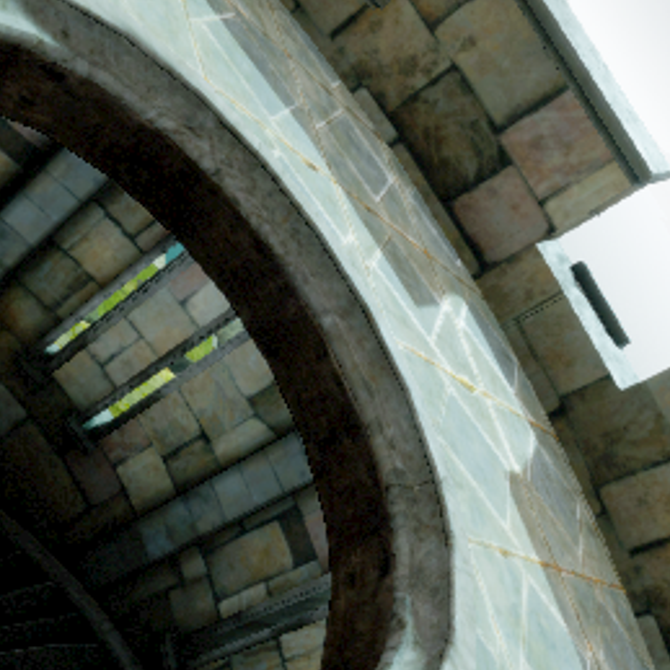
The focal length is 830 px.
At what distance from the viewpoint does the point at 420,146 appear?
7.21 metres

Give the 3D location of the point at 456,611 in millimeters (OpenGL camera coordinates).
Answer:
(505, -1197, -3601)

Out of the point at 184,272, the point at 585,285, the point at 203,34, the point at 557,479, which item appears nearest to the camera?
the point at 203,34

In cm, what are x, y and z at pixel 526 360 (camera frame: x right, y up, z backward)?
(147, -25, -708)

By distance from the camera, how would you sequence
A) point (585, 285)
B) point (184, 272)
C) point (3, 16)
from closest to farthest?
1. point (3, 16)
2. point (585, 285)
3. point (184, 272)

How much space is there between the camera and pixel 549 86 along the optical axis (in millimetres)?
6856

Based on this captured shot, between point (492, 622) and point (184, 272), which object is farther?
point (184, 272)

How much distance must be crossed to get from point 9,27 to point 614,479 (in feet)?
17.0

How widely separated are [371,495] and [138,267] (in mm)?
4457

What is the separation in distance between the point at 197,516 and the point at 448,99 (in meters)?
4.47

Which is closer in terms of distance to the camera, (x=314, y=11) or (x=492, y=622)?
(x=492, y=622)

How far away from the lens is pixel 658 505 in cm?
634

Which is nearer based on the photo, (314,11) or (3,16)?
(3,16)

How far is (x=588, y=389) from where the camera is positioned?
6.85m

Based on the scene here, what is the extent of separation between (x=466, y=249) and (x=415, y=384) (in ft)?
9.38

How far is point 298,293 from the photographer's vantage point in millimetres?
4720

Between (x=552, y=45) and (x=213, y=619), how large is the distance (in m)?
5.83

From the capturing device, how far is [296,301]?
4.73m

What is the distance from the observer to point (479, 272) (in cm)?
727

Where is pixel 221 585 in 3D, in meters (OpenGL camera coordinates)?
(-1.16, -2.57, -8.16)

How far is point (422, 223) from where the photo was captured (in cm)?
687

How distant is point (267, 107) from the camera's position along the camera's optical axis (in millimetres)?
5218

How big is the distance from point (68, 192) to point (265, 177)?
362 cm
